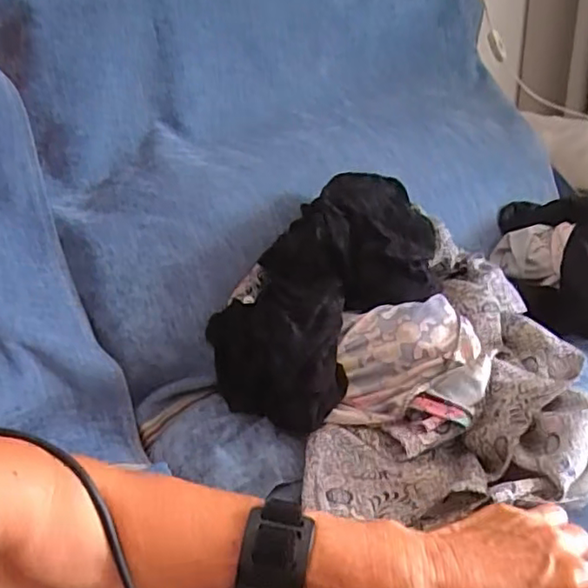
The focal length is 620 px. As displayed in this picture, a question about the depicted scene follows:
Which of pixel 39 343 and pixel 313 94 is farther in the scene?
pixel 313 94

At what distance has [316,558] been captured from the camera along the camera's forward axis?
31.4cm

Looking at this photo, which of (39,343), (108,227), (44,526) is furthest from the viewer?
(108,227)

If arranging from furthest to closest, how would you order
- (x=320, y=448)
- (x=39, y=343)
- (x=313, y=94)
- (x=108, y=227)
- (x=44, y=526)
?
1. (x=313, y=94)
2. (x=108, y=227)
3. (x=39, y=343)
4. (x=320, y=448)
5. (x=44, y=526)

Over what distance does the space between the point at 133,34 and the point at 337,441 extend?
54.5 cm

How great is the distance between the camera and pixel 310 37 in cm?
92.2

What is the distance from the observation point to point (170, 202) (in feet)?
2.25

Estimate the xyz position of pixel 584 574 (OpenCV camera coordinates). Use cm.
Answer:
(14.7, 14.2, 31.3)

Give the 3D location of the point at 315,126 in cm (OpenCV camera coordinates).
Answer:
(3.0, -23.6, 86.9)

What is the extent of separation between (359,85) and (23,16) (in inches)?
19.20

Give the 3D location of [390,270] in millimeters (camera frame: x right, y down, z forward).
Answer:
(93, -23, 594)

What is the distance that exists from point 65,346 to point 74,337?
0.02 metres

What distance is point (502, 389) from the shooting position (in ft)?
1.74

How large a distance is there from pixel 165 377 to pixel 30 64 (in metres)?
0.40

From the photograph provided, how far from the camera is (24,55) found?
2.337 ft

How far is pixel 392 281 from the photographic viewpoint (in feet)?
1.95

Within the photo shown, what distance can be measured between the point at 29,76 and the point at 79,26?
0.282 feet

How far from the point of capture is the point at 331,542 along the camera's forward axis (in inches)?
12.56

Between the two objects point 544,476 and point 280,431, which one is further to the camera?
point 280,431

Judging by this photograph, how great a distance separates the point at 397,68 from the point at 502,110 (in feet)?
0.60

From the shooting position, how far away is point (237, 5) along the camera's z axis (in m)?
0.85

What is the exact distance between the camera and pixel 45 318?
62.0 centimetres

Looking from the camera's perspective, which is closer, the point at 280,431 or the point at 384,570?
the point at 384,570
